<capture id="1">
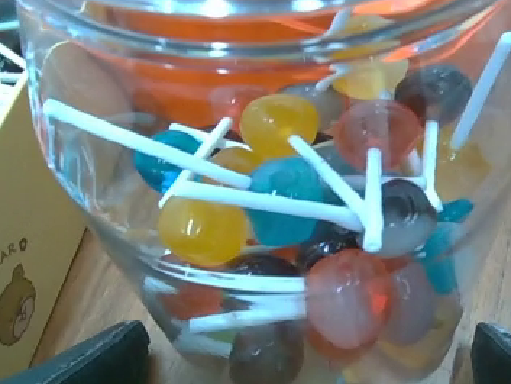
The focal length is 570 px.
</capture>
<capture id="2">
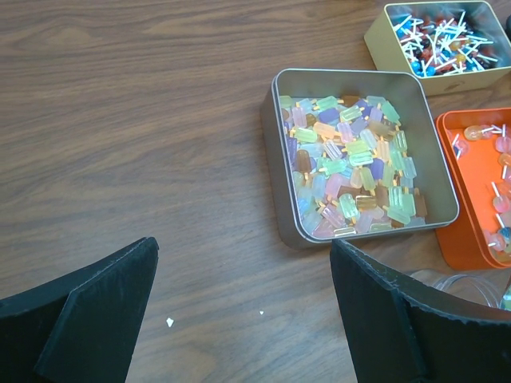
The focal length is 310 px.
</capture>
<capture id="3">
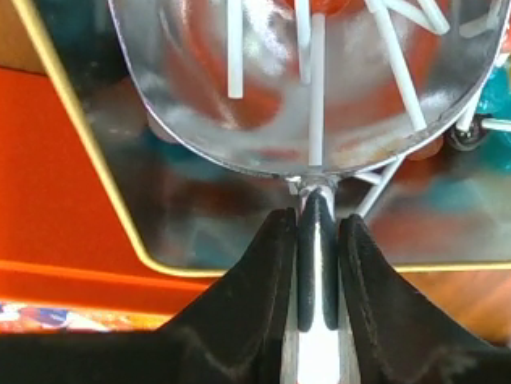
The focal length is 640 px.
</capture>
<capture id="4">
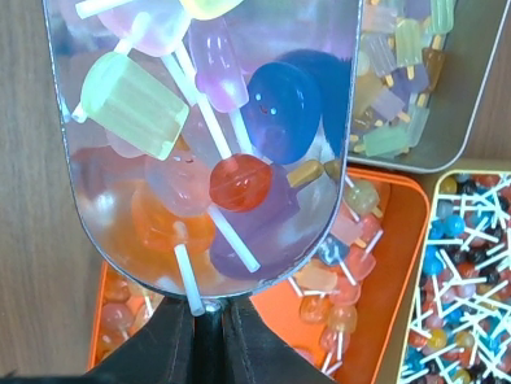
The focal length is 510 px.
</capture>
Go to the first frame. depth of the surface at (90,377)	12 centimetres
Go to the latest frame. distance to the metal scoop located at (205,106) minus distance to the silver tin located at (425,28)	-23 centimetres
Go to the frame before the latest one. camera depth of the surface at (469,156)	17 centimetres
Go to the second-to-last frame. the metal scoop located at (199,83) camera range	11 centimetres
